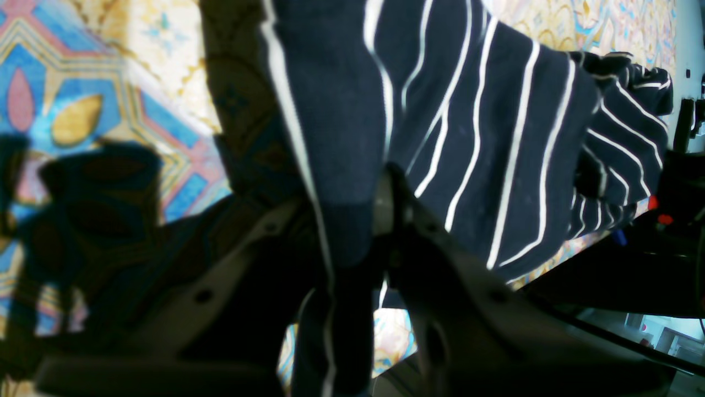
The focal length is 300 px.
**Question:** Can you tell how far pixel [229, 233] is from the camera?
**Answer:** 121 mm

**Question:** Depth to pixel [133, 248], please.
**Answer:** 106 mm

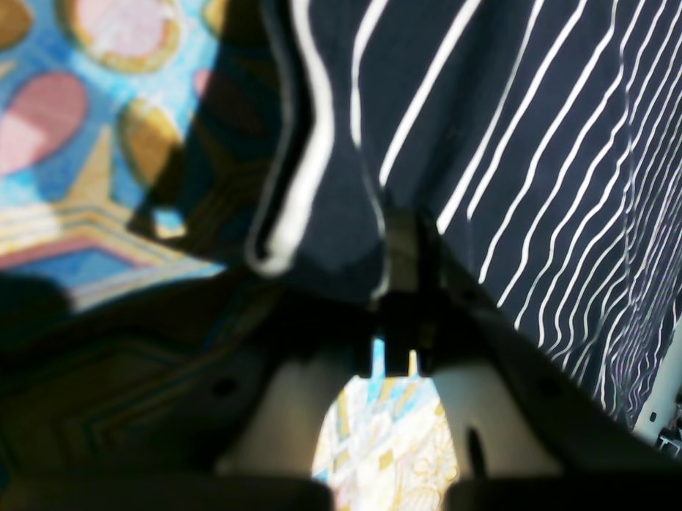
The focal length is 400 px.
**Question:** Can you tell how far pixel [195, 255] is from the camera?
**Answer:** 90 mm

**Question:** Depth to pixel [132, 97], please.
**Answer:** 74 mm

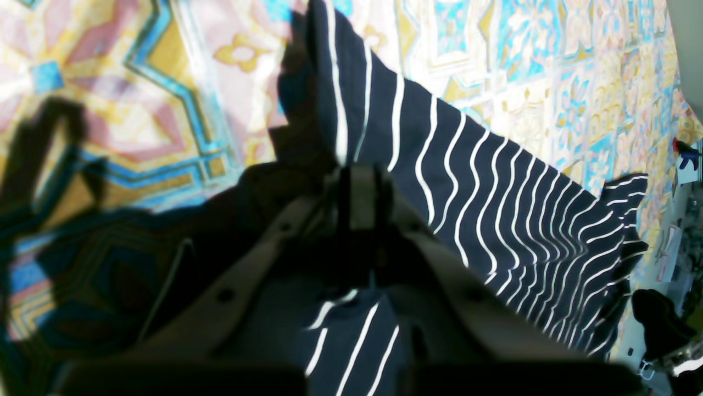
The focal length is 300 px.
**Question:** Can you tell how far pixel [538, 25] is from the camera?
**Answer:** 209 mm

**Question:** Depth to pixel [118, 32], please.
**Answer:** 88 mm

